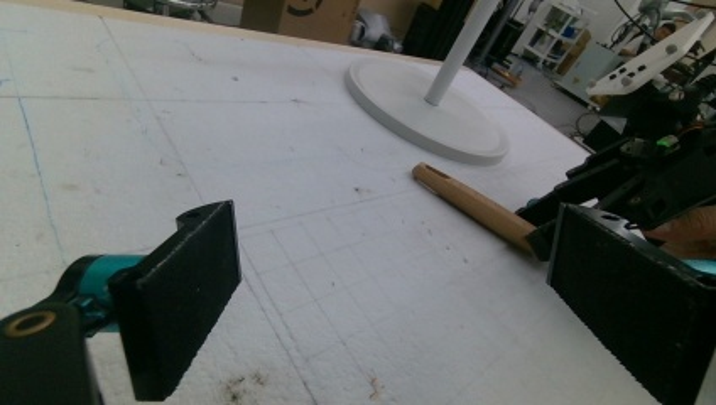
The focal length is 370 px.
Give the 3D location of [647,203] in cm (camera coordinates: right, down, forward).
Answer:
(17.6, 0.0, 22.0)

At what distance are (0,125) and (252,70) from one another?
0.651 ft

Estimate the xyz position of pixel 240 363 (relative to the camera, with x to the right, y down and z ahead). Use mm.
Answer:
(-47, 65, 146)

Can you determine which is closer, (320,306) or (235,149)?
(320,306)

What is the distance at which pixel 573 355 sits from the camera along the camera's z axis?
0.734 feet

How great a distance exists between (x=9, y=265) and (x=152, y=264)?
0.125m

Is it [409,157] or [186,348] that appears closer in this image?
[186,348]

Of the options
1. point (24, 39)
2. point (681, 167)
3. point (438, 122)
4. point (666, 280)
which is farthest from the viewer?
point (438, 122)

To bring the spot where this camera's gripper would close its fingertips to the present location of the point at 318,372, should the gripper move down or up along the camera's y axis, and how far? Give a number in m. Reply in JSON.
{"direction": "down", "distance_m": 0.065}

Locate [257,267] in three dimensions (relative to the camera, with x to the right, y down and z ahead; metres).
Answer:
(-0.050, 0.032, 0.183)

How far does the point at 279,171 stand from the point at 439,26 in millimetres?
2927

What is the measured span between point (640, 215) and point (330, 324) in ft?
0.656

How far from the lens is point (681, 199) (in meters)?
0.219

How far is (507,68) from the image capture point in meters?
3.643

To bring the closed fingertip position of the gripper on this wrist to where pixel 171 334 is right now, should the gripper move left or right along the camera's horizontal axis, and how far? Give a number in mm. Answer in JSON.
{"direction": "left", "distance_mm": 44}

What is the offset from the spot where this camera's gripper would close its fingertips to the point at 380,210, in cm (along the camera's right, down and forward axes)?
(0.6, -0.2, 14.5)

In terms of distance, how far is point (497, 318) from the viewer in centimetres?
22.2

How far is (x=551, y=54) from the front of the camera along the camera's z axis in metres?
4.046

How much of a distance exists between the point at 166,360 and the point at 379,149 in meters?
0.275

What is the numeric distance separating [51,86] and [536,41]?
476.5 centimetres

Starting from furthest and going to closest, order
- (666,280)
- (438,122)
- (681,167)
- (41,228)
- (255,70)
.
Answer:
(438,122)
(255,70)
(681,167)
(41,228)
(666,280)

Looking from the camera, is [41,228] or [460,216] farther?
[460,216]

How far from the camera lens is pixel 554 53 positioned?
4.021 m

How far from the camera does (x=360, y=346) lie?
0.565 ft

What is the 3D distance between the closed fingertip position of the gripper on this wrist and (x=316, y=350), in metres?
0.081

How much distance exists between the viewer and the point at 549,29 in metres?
3.949

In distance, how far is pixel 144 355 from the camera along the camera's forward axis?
2.44 inches
